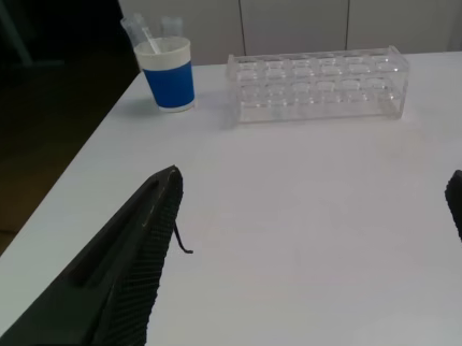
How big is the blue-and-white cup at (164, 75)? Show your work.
Real span ≈ 10.6 cm
Opposite edges: (161, 37), (168, 111)
Apparent span = sqrt((168 - 161)^2 + (111 - 37)^2) = 74 px
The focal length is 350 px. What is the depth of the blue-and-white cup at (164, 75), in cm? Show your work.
Distance = focal length * real span / apparent span = 350 * 10.6 / 74 = 50.1 cm
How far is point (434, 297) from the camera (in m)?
0.272
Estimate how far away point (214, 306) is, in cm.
27.5
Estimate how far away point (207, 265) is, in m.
0.304
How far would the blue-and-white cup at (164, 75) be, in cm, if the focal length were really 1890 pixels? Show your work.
Distance = focal length * real span / apparent span = 1890 * 10.6 / 74 = 270.7 cm
